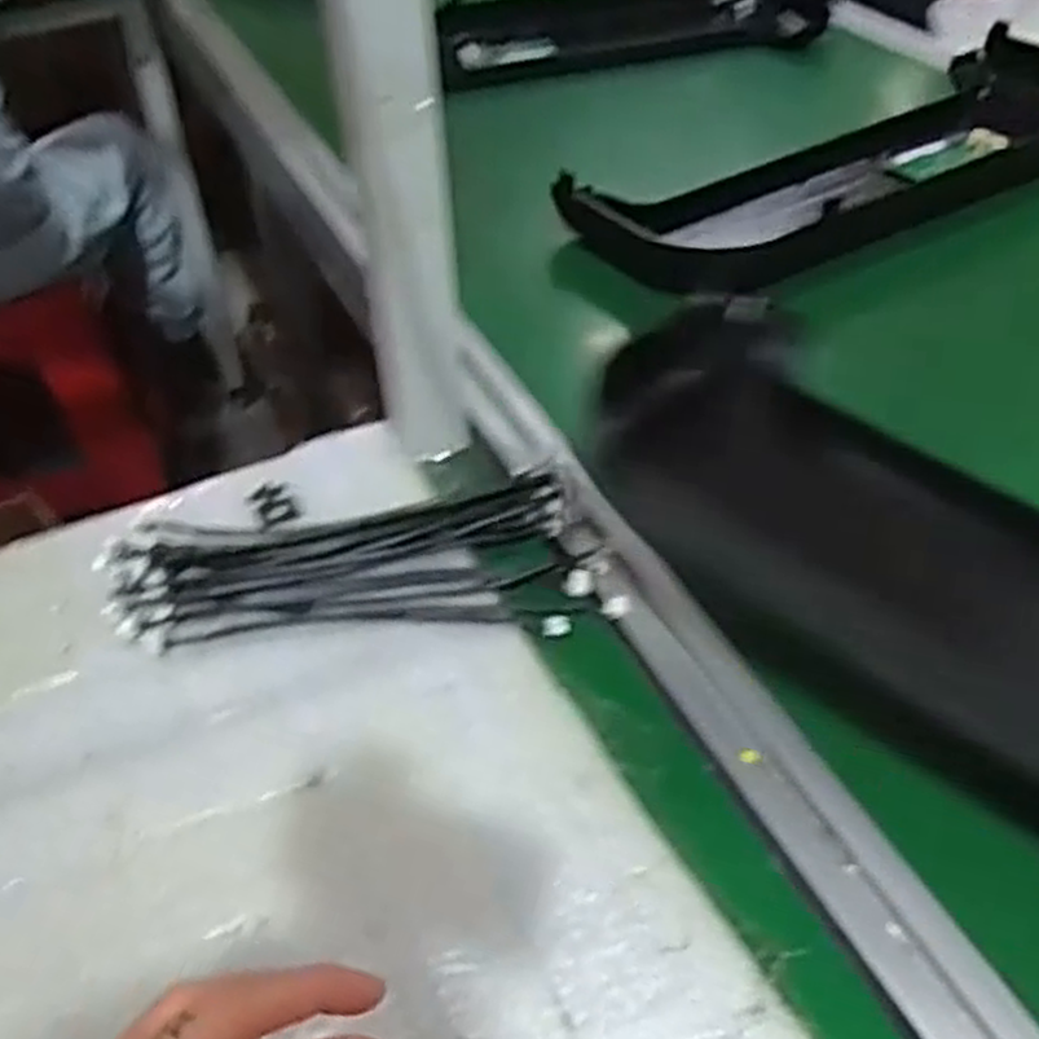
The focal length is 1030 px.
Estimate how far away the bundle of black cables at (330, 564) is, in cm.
55.2
